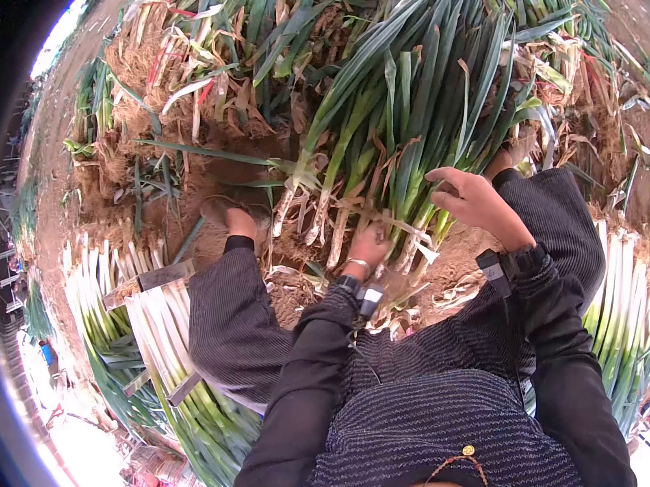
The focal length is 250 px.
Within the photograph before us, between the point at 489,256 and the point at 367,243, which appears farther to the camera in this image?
the point at 367,243

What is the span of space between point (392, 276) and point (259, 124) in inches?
22.84

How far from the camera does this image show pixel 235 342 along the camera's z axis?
412 mm

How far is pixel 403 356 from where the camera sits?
399mm

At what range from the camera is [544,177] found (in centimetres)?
33.5

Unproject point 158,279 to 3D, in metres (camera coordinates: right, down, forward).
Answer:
(-0.409, 0.080, 0.503)

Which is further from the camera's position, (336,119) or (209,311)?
(336,119)

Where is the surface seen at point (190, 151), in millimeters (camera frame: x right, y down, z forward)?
(-470, -309, 728)

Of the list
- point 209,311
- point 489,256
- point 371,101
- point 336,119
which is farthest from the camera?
point 336,119

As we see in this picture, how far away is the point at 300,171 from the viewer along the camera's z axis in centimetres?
62.5

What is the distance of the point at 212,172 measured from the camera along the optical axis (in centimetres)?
77.5

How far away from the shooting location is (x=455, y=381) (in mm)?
228

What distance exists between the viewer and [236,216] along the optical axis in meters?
0.634

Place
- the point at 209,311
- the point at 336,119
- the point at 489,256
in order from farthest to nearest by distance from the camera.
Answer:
the point at 336,119 > the point at 209,311 > the point at 489,256

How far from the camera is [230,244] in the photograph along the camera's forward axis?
0.625m

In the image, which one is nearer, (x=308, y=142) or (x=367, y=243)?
(x=367, y=243)

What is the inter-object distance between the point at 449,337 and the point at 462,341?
0.090 feet

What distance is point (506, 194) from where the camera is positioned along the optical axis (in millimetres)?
414

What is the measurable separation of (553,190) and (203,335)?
71.2cm

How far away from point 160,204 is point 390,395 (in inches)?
39.37

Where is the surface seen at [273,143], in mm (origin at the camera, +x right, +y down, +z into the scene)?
(-167, -307, 720)

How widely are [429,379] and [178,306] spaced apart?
60.6cm

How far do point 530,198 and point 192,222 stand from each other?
944 mm
